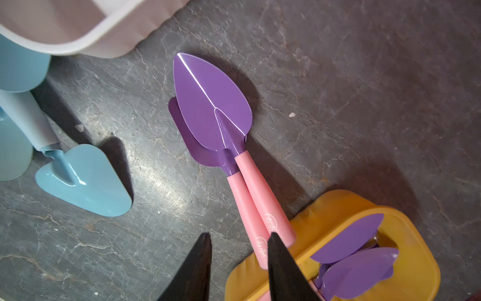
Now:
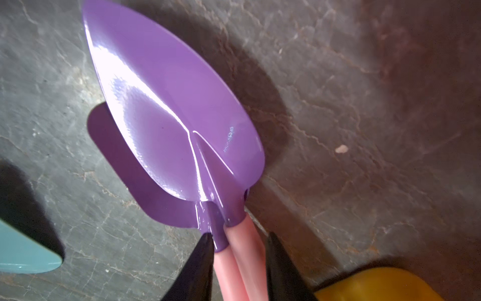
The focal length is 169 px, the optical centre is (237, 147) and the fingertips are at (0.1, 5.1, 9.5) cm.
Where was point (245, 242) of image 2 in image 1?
[247, 162]
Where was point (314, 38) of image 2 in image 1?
[269, 62]
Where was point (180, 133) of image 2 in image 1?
[210, 109]
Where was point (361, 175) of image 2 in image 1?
[305, 129]
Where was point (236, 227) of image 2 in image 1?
[241, 154]
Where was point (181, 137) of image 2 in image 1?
[210, 112]
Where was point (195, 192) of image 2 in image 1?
[218, 144]
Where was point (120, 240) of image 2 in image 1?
[170, 186]
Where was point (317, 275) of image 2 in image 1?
[294, 204]
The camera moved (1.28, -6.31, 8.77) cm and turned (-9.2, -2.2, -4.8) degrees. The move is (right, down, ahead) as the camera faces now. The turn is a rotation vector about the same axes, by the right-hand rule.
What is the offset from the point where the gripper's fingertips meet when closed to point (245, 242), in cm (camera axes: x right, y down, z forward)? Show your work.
Match in image 1: (247, 162)
Lens distortion: small
With the camera's turn undone = (247, 162) rotated by (9.2, 2.2, 4.8) degrees = (253, 136)
Parallax in y = 136 − 242 = -106 px
Pixels from centre = 136 − 147 = -11 px
Depth = (focal length × move down − pixels from centre × move ahead) ÷ parallax = (169 × (-6.31) − (-11) × 8.77) ÷ (-106) = (-1066.39 − (-96.47)) ÷ (-106) = -969.92 ÷ (-106) = 9.2 cm
Right of the camera ≈ 0.4 cm
Down from the camera ≈ 4.8 cm
From the fingertips = (right, down, depth) − fingertips = (0.4, 4.8, 9.2) − (0.1, 5.1, 9.5) = (0.3, -0.3, -0.3) cm
Between the fingers? yes
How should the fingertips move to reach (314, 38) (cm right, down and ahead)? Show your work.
Match in image 1: (269, 62)
Lens distortion: small
With the camera's turn undone = (269, 62) rotated by (9.2, 2.2, 4.8) degrees = (288, 27)
Parallax in x = 288 − 314 = -26 px
Pixels from centre = 288 − 237 = 51 px
Depth = (focal length × move right − pixels from centre × move ahead) ÷ parallax = (169 × 1.28 − 51 × 8.77) ÷ (-26) = (216.32 − 447.27) ÷ (-26) = -230.95 ÷ (-26) = 8.9 cm
Right of the camera ≈ 4.1 cm
Down from the camera ≈ -5.3 cm
From the fingertips = (right, down, depth) − fingertips = (4.1, -5.3, 8.9) − (0.1, 5.1, 9.5) = (4.0, -10.4, -0.6) cm
Between the fingers? no
